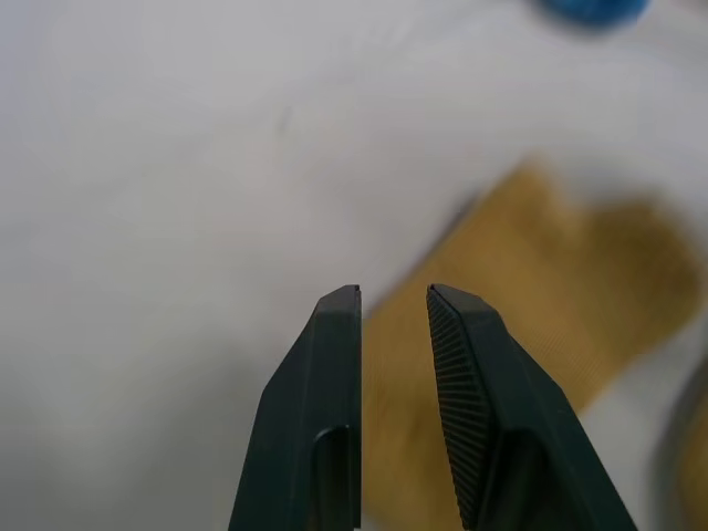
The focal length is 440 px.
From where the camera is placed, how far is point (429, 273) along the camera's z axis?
0.17 m

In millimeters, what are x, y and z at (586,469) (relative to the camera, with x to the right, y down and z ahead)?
(30, 26, 56)

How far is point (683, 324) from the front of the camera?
0.574 feet

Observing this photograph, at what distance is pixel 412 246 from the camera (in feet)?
0.59

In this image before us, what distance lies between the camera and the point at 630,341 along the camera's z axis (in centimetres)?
16.8

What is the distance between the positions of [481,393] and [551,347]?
11.3 centimetres

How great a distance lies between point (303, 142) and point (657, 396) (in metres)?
0.18

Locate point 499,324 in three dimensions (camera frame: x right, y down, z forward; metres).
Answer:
(0.025, 0.010, 0.074)

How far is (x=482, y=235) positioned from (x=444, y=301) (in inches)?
4.29

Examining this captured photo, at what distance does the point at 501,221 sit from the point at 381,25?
157 mm

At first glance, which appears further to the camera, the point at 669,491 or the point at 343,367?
the point at 669,491

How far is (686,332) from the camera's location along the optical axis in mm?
173

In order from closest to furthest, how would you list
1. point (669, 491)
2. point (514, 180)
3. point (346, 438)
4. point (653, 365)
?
point (346, 438) < point (669, 491) < point (653, 365) < point (514, 180)

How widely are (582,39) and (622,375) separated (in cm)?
24.1

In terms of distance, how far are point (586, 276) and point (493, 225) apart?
0.04 m

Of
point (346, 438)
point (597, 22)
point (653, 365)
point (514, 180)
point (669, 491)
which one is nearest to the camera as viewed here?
point (346, 438)

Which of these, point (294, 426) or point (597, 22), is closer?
point (294, 426)

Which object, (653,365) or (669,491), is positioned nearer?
(669,491)

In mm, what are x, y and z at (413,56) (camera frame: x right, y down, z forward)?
(34, -123, 253)

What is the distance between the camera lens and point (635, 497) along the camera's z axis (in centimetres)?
13.5

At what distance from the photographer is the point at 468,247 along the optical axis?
0.18 metres

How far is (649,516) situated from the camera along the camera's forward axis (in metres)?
0.13

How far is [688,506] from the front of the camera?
13.5 cm
